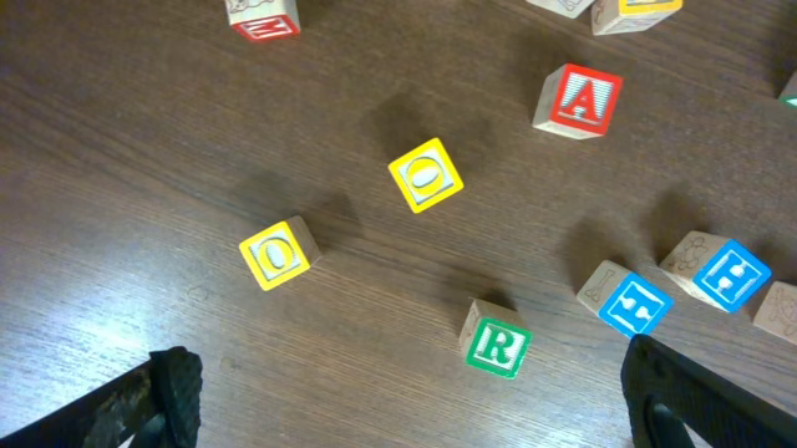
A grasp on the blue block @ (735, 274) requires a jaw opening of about 30 mm.
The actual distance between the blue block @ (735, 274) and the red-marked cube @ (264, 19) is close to 281 mm.
